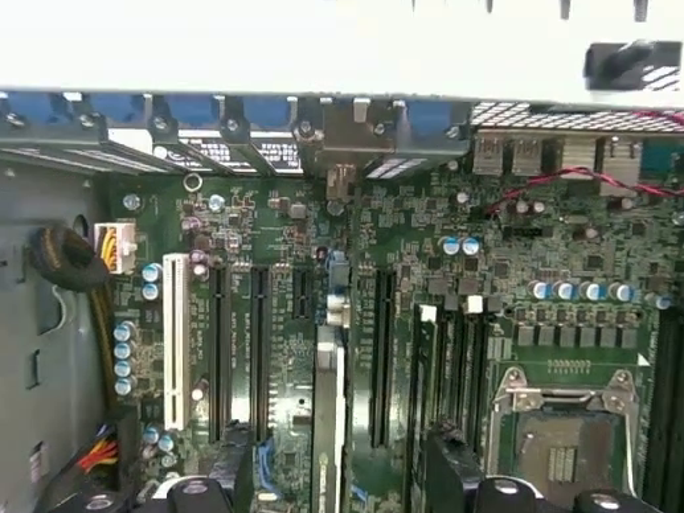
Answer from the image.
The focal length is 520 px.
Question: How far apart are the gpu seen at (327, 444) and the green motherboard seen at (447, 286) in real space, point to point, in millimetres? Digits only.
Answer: 103

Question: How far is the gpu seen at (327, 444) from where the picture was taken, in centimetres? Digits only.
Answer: 19.5

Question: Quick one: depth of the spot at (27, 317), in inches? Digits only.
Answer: 7.6

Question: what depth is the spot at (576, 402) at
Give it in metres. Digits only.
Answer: 0.267

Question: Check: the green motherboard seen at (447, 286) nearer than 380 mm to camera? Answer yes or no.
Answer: yes

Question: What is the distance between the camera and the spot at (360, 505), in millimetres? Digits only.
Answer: 268

